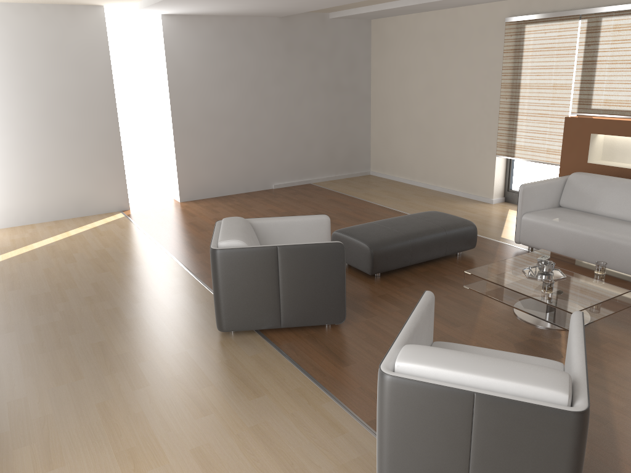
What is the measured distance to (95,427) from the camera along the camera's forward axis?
2891 mm

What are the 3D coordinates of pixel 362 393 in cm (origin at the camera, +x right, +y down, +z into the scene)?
(27, 90, 313)

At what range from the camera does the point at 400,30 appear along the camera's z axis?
823 cm

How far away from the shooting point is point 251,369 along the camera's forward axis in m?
3.41

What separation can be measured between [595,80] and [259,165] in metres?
4.63

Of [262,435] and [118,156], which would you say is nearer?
[262,435]

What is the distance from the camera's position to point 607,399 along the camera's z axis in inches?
119

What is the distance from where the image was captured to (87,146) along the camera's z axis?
276 inches

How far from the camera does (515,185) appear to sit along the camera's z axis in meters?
7.23

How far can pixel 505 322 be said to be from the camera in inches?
155

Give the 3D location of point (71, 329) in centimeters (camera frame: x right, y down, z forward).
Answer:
(-179, 68, 402)

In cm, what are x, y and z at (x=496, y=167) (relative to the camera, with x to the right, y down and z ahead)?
(238, -90, 716)

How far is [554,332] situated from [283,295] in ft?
6.21

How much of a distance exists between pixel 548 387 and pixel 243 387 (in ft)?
6.03

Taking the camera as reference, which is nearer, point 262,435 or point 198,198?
point 262,435

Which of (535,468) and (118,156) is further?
(118,156)

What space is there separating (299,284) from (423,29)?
5.49 meters

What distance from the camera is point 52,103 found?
6.69m

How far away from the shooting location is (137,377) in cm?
336

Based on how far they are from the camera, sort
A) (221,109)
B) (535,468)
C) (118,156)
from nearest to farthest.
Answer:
(535,468) → (118,156) → (221,109)

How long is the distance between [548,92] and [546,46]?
1.66 ft

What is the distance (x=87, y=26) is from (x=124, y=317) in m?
4.27

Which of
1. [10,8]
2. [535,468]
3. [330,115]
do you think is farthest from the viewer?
[330,115]
